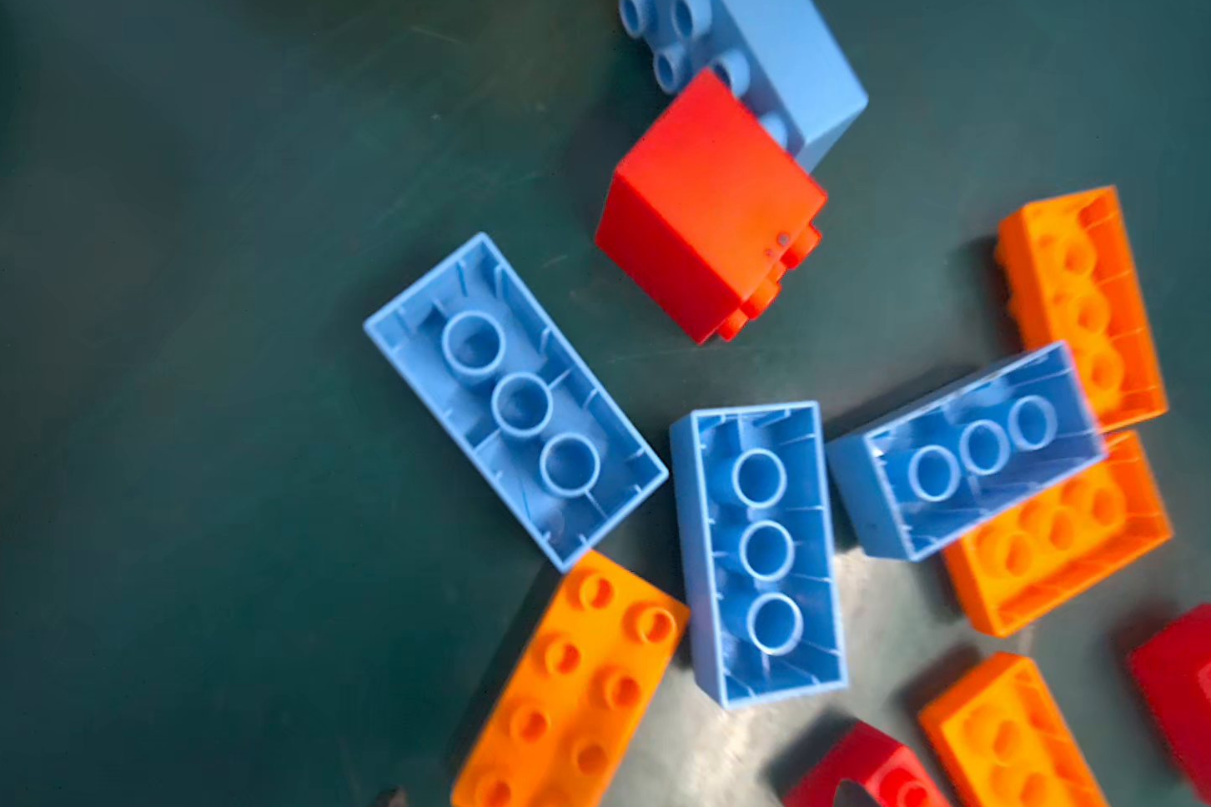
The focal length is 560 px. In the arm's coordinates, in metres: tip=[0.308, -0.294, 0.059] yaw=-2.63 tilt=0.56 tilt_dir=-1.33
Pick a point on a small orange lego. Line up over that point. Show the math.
Small orange lego: at (565, 719)
Going straight down, the gripper lands at: (593, 709)
Error right in the picture ≈ -0.007 m
Error up in the picture ≈ -0.002 m
Picture right, in the arm's axes = (cos(yaw), sin(yaw)) = (cos(-2.63), sin(-2.63)) = (-0.872, -0.490)
Picture up, in the arm's axes = (-sin(yaw), cos(yaw)) = (0.490, -0.872)
Move = error right * picture right + error up * picture up = -0.007 * (-0.872, -0.490) + (-0.002) * (0.490, -0.872) = (0.005, 0.005) m
Target = tip + move = (0.308, -0.294) + (0.005, 0.005) = (0.313, -0.289) m
Distance to move = sqrt(0.005^2 + 0.005^2) = 0.007 m
Lined up before moving (within 0.02 m)? 0.007 < 0.02, so yes
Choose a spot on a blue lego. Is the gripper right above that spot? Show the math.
Blue lego: at (464, 334)
Going straight down, the gripper lands at: (593, 709)
Error right in the picture ≈ -0.030 m
Error up in the picture ≈ 0.079 m
Picture right, in the arm's axes = (cos(yaw), sin(yaw)) = (cos(-2.63), sin(-2.63)) = (-0.872, -0.490)
Picture up, in the arm's axes = (-sin(yaw), cos(yaw)) = (0.490, -0.872)
Move = error right * picture right + error up * picture up = -0.030 * (-0.872, -0.490) + 0.079 * (0.490, -0.872) = (0.065, -0.054) m
Target = tip + move = (0.308, -0.294) + (0.065, -0.054) = (0.373, -0.348) m
Distance to move = sqrt(0.065^2 + (-0.054)^2) = 0.085 m
Lined up (within 0.02 m)? 0.085 >= 0.02, so no
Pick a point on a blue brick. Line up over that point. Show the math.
Blue brick: at (748, 455)
Going straight down, the gripper lands at: (593, 709)
Error right in the picture ≈ 0.035 m
Error up in the picture ≈ 0.056 m
Picture right, in the arm's axes = (cos(yaw), sin(yaw)) = (cos(-2.63), sin(-2.63)) = (-0.872, -0.490)
Picture up, in the arm's axes = (-sin(yaw), cos(yaw)) = (0.490, -0.872)
Move = error right * picture right + error up * picture up = 0.035 * (-0.872, -0.490) + 0.056 * (0.490, -0.872) = (-0.003, -0.066) m
Target = tip + move = (0.308, -0.294) + (-0.003, -0.066) = (0.305, -0.360) m
Distance to move = sqrt((-0.003)^2 + (-0.066)^2) = 0.066 m
Lined up before moving (within 0.02 m)? 0.066 >= 0.02, so no
